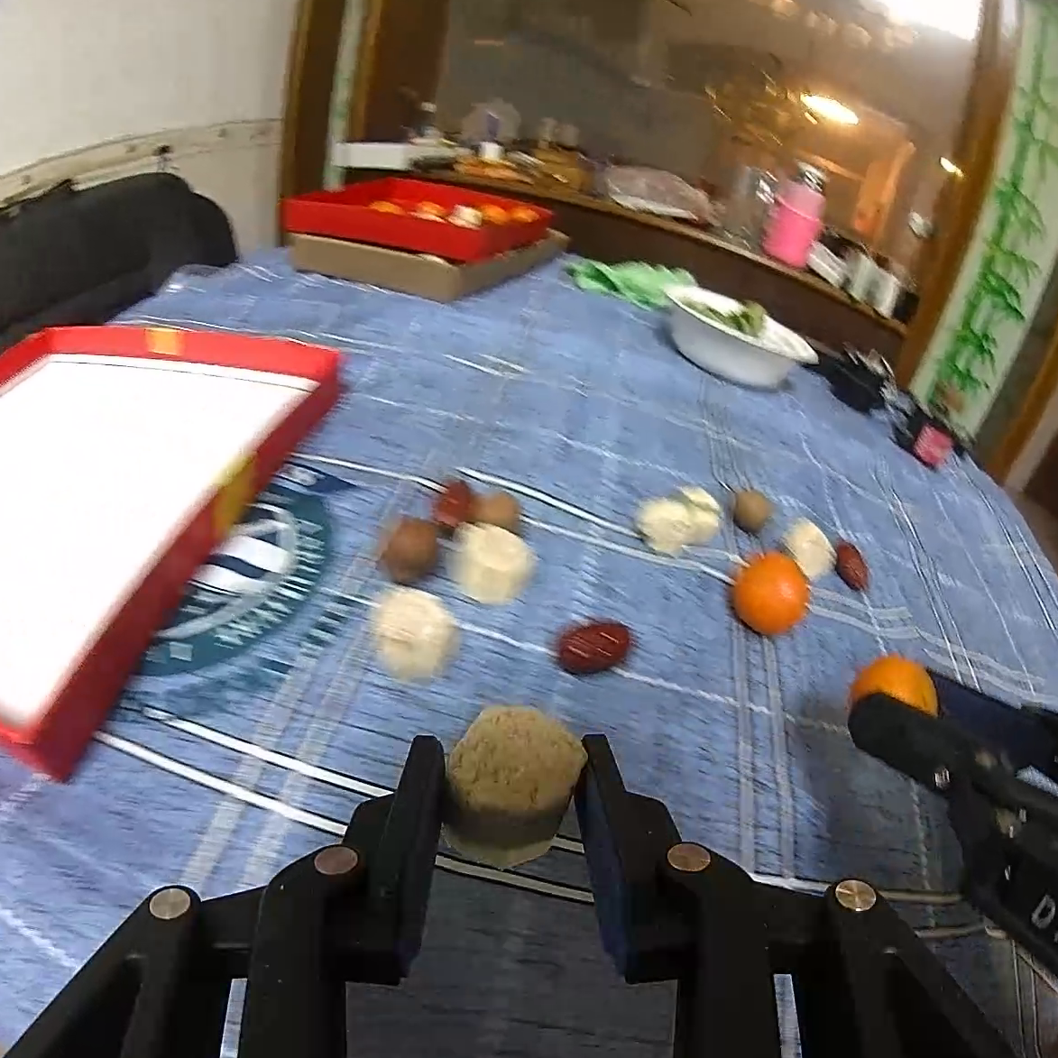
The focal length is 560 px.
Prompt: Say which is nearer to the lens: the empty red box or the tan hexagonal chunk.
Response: tan hexagonal chunk

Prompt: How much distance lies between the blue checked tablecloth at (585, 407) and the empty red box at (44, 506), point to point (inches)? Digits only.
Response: 12.4

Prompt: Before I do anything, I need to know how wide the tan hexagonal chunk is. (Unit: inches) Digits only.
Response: 1.0

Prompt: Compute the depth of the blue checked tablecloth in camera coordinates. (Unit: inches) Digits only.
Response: 13.2

